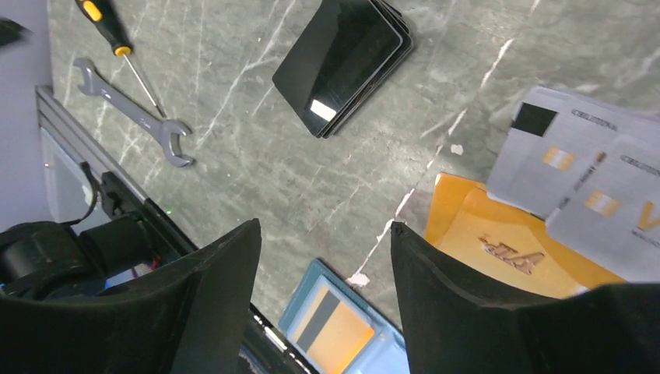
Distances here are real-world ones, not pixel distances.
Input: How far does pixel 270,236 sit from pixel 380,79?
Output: 17.6cm.
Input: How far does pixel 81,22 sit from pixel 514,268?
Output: 50.0cm.
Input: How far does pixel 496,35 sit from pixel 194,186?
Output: 30.5cm.
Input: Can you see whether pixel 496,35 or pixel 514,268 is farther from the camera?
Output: Pixel 514,268.
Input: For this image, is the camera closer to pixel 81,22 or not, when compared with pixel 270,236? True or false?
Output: False.
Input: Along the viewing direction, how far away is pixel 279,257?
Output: 31.0cm.
